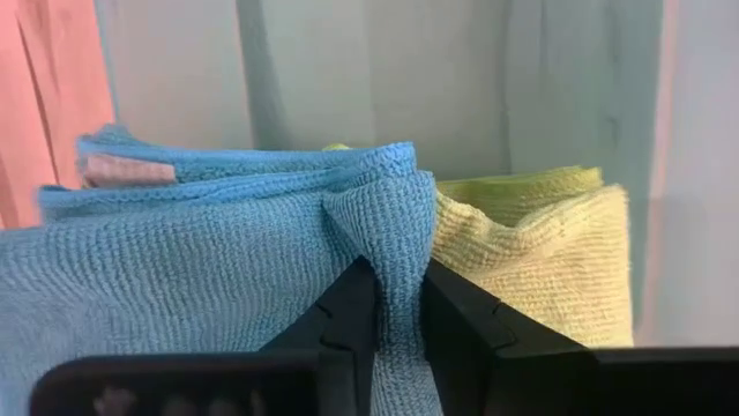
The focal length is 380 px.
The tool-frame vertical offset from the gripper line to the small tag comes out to 1.0in up.
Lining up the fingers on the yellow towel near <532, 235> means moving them 1.4in to the right and 0.4in up.
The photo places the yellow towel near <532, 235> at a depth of 4.1in.
